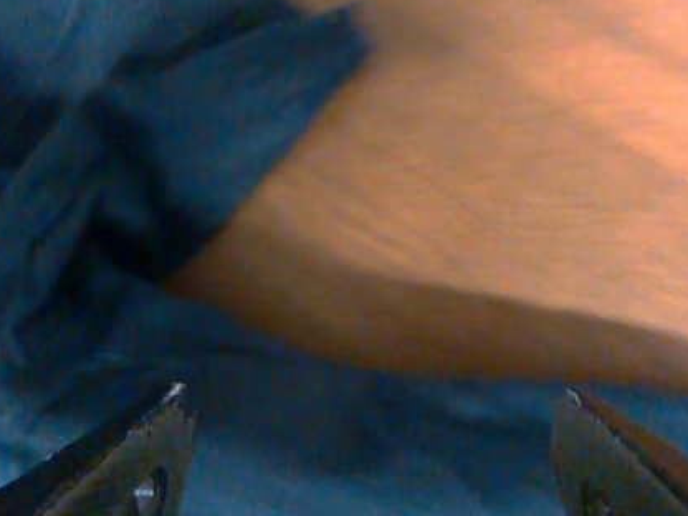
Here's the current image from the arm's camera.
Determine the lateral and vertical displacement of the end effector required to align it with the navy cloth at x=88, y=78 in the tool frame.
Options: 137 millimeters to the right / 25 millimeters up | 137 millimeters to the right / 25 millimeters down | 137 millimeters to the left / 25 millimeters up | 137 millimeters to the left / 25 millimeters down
137 millimeters to the left / 25 millimeters up
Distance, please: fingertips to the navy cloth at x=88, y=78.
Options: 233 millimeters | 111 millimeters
233 millimeters
